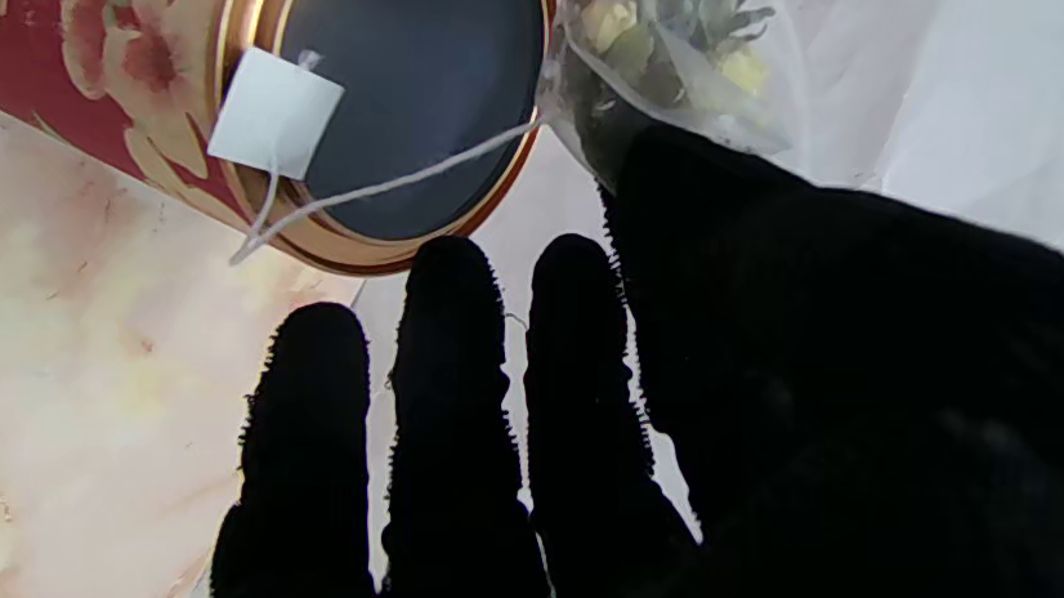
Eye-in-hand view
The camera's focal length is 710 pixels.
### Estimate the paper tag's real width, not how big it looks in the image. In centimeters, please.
approx. 1.9 cm

